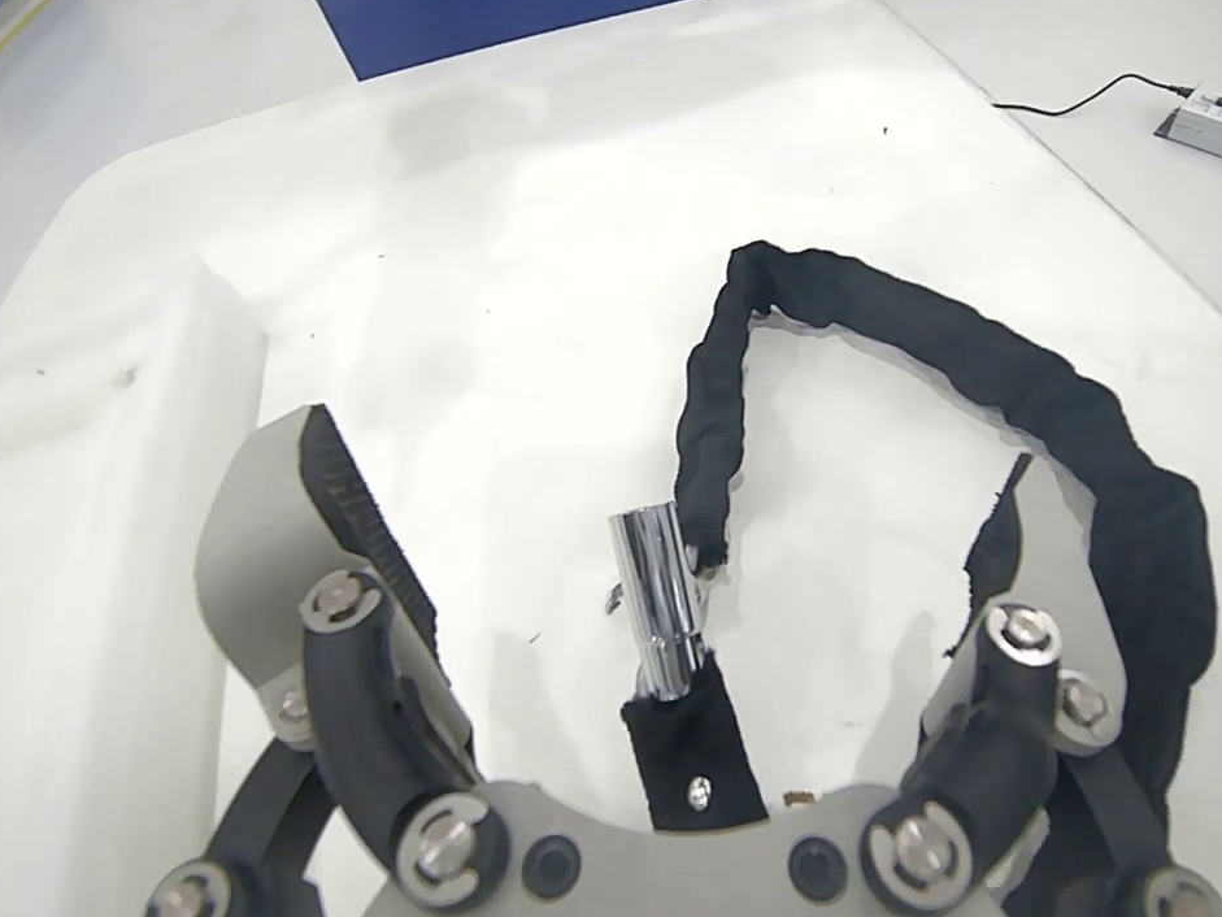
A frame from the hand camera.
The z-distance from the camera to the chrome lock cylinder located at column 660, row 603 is 16.1 centimetres.
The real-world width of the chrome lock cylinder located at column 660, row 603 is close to 1.9 centimetres.
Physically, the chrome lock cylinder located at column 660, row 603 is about 5.0 centimetres in length.
